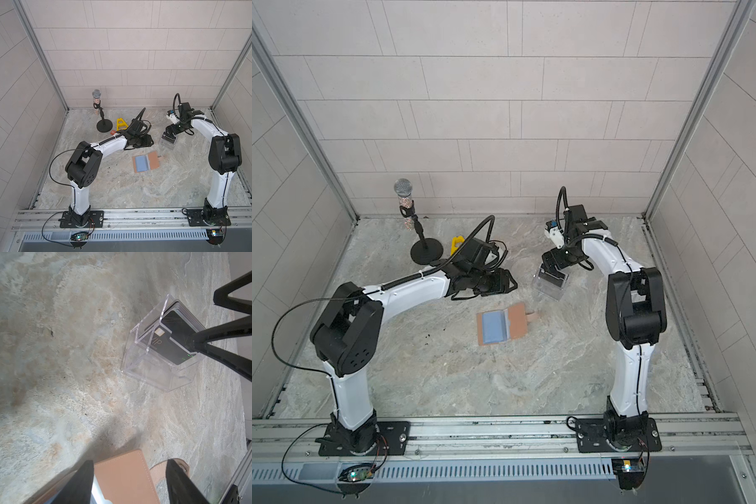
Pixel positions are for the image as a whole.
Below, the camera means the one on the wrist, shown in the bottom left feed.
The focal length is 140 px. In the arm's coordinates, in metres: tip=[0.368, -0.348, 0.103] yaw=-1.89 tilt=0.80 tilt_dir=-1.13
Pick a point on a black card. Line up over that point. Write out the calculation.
Black card: pixel (173, 339)
Spot straight below the gripper: (87, 434)
Gap right in the image ~ 0.087 m
Gap up in the image ~ 0.107 m
Image right, in the arm's axes = (cos(yaw), sin(yaw)) = (cos(-1.89), sin(-1.89)) = (-0.314, -0.949)
Image up, in the arm's axes = (-sin(yaw), cos(yaw)) = (0.949, -0.314)
Move = gap right * image right + gap up * image up = 0.087 * (-0.314, -0.949) + 0.107 * (0.949, -0.314) = (0.074, -0.116) m
Target = tip + move = (0.368, -0.348) + (0.074, -0.116) = (0.442, -0.464) m
Length of the move = sqrt(0.074**2 + (-0.116)**2) = 0.138 m
Lined up to begin with (within 0.02 m)? 0.138 >= 0.02, so no
